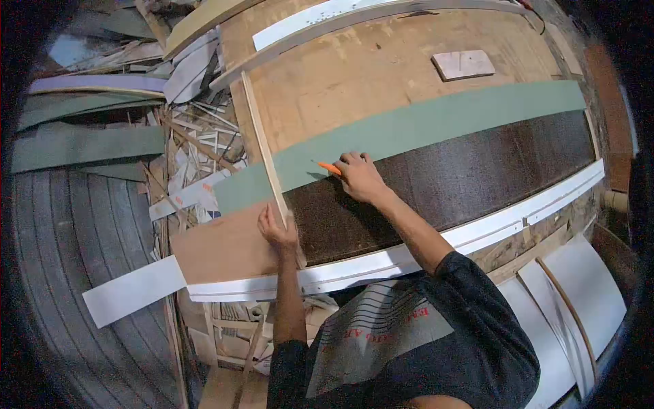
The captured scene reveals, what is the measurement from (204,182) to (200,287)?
1.121 m

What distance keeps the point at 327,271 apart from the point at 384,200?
0.255 m

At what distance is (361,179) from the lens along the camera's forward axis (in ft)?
1.373

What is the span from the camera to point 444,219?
48.6 centimetres

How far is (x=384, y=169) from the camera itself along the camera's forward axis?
1.638ft

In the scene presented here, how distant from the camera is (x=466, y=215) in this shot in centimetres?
46.5

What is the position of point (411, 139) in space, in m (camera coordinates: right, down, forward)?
(0.228, -0.176, 0.497)

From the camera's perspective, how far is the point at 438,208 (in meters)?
0.484

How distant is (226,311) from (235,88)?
1.811 meters

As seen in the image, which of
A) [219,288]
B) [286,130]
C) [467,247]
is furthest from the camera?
[219,288]

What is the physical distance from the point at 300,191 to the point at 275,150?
0.144 metres

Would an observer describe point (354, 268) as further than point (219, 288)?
No

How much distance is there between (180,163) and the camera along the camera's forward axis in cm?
154.9

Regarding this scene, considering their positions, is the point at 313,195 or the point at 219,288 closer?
the point at 313,195

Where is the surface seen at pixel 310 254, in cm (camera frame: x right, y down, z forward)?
(-3.9, 13.5, 58.3)

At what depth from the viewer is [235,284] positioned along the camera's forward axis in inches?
24.68

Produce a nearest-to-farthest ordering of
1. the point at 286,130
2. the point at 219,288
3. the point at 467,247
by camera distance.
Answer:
the point at 467,247 < the point at 286,130 < the point at 219,288

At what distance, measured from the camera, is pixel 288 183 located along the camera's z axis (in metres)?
0.572

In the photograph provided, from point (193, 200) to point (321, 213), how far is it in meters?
1.507

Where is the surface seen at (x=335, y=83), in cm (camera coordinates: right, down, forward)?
(3.1, -34.3, 51.4)

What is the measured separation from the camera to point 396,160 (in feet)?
1.608

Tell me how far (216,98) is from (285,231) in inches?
59.83

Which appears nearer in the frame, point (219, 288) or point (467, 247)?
point (467, 247)
